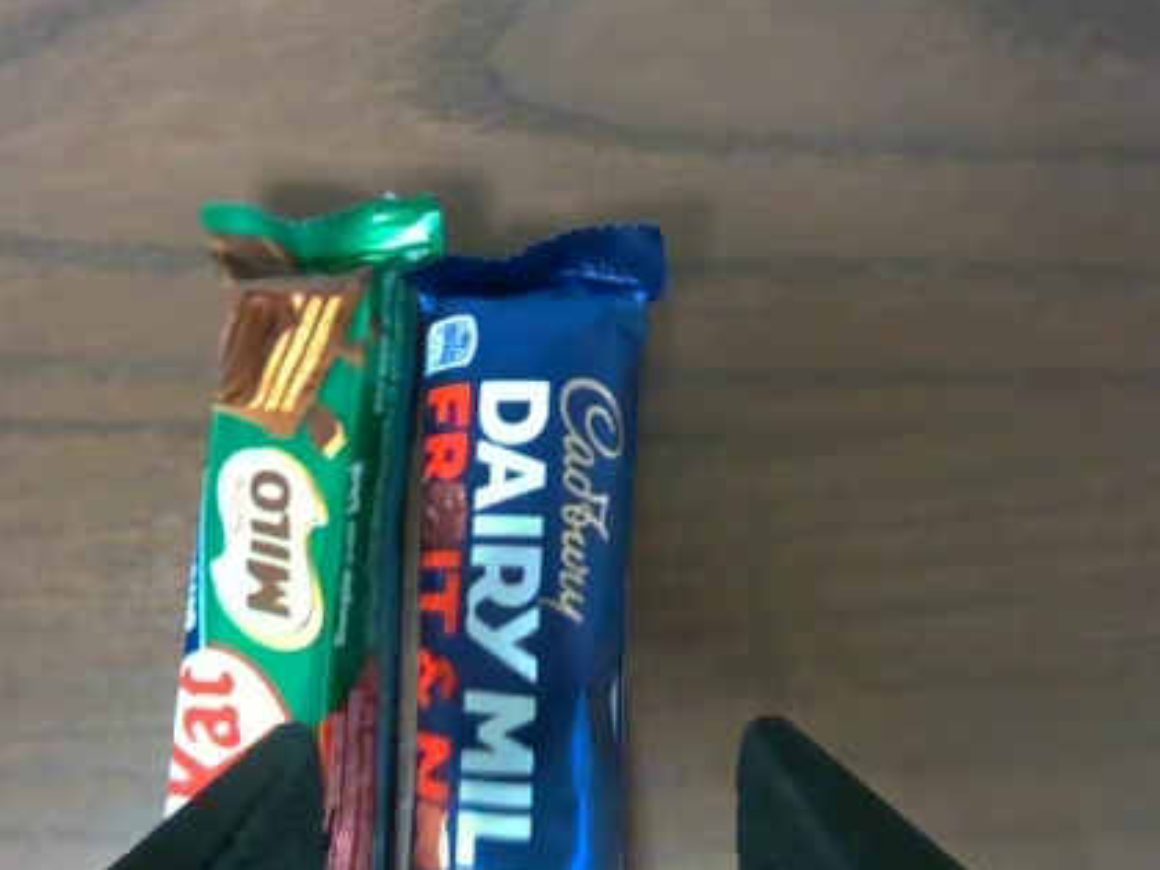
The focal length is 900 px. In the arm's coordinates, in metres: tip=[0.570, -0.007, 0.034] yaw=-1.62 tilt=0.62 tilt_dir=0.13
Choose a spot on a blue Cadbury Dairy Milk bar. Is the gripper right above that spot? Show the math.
Blue Cadbury Dairy Milk bar: pixel (528, 548)
Going straight down, the gripper lands at: (537, 764)
Offset right in the image ≈ -0.001 m
Offset up in the image ≈ 0.028 m
Image right, in the arm's axes = (cos(yaw), sin(yaw)) = (cos(-1.62), sin(-1.62)) = (-0.049, -0.999)
Image up, in the arm's axes = (-sin(yaw), cos(yaw)) = (0.999, -0.049)
Move = offset right · image right + offset up · image up = -0.001 · (-0.049, -0.999) + 0.028 · (0.999, -0.049) = (0.028, 0.000) m
New position = tip + move = (0.570, -0.007) + (0.028, 0.000) = (0.598, -0.007) m
Length of the move = √(0.028² + 0.000²) = 0.028 m
Lined up (within 0.02 m)? 0.028 ≥ 0.02, so no
